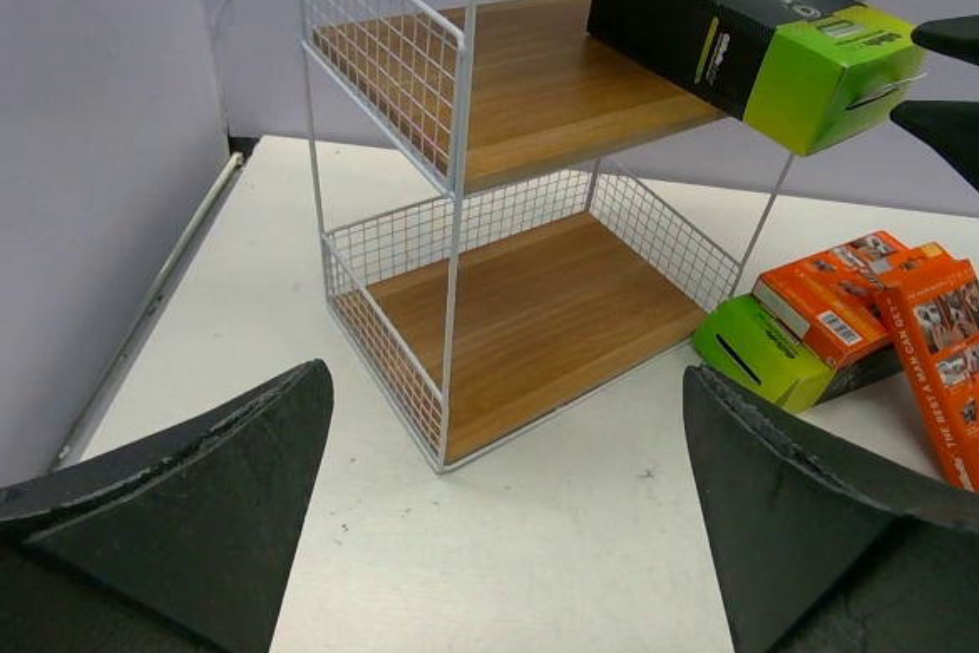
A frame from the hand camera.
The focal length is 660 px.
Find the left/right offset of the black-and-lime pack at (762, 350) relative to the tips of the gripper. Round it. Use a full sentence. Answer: I need to move sideways to line up with the black-and-lime pack at (762, 350), and the move is 19 cm to the right.
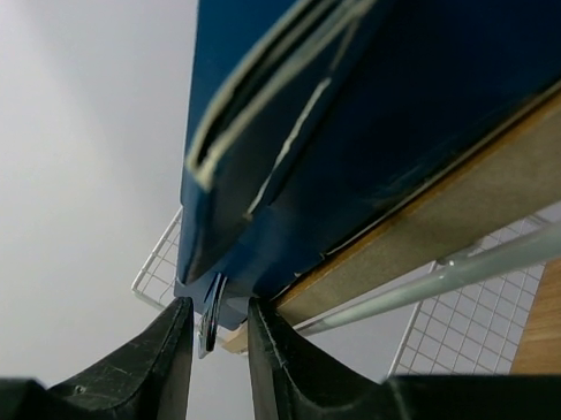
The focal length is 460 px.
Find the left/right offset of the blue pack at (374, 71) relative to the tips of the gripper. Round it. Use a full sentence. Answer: I need to move sideways to line up with the blue pack at (374, 71), and the move is 2 cm to the right.
